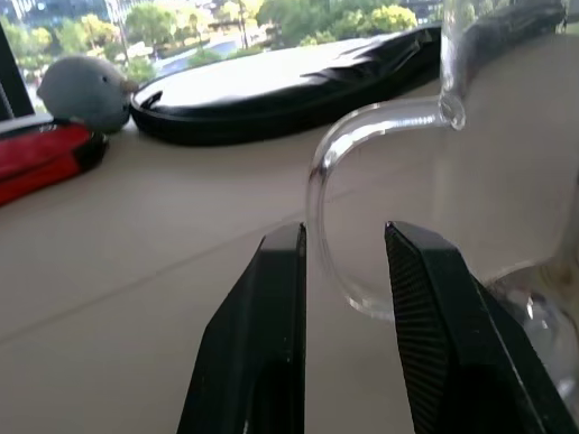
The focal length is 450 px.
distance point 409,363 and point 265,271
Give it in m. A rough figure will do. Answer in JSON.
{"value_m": 0.03}
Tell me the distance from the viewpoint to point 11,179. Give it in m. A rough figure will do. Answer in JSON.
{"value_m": 0.28}
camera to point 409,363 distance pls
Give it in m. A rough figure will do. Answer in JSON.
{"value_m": 0.07}
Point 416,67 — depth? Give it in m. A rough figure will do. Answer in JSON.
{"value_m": 0.39}
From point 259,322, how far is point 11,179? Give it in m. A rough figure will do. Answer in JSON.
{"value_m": 0.27}
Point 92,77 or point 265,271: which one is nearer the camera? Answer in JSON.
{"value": "point 265,271"}
